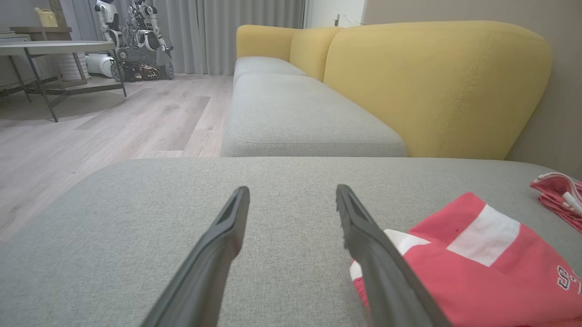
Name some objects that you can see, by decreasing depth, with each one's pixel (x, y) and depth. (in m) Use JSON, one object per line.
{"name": "gray curtain", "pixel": [202, 33], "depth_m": 3.089}
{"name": "wheeled robot", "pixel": [137, 41], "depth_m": 2.618}
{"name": "white ribbed basket", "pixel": [66, 62], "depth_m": 2.228}
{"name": "yellow and gray sofa", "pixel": [460, 89], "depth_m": 0.572}
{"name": "red and white cloth", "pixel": [464, 250], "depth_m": 0.218}

